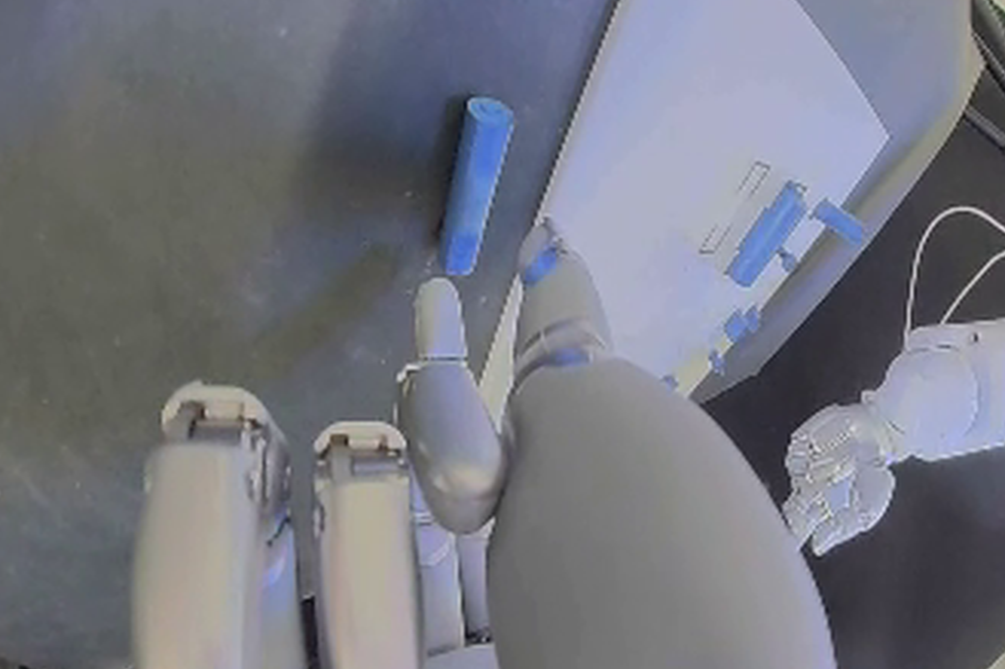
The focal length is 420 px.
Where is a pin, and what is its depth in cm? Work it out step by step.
Pixel: (475, 181)
Opposite edges: (458, 277), (491, 100)
Apparent span = √((491 - 458)² + (277 - 100)²) = 180 px
Physical span ≈ 5.1 cm
Distance from the camera = focal length · physical span / apparent span = 420 · 5.1 / 180 = 11.9 cm
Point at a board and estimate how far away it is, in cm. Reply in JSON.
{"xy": [701, 96], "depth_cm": 14.7}
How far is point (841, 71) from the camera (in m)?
0.180
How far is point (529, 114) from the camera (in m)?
0.125
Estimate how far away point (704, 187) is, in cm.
19.6
